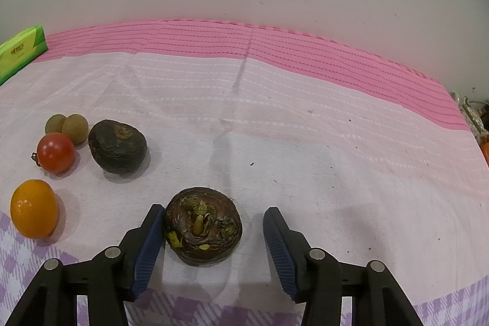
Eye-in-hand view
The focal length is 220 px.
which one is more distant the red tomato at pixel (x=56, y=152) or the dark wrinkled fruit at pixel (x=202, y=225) The red tomato.
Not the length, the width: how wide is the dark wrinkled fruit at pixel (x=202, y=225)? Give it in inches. Something like 1.5 inches.
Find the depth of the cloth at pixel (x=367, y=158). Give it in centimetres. I'd estimate 15.4 centimetres.
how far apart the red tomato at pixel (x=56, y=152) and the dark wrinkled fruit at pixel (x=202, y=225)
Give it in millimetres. That's roughly 115 millimetres.
